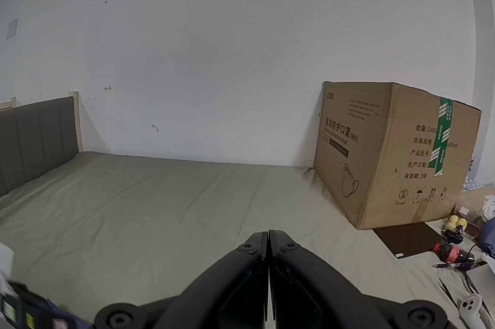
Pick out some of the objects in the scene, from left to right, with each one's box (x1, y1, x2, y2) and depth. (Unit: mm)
1. large cardboard box: [314, 82, 481, 229]; 588 mm
2. dark brown flat board: [375, 223, 441, 257]; 583 mm

